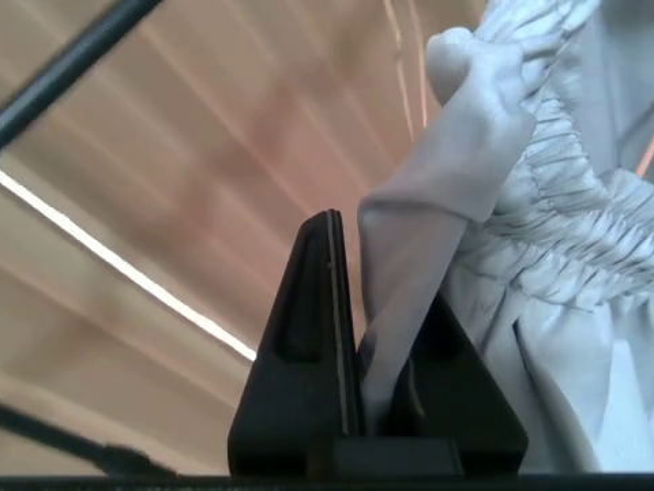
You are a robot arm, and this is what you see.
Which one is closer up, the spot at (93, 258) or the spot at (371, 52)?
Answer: the spot at (93, 258)
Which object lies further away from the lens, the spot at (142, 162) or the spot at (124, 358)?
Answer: the spot at (124, 358)
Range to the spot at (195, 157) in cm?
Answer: ~58.5 cm
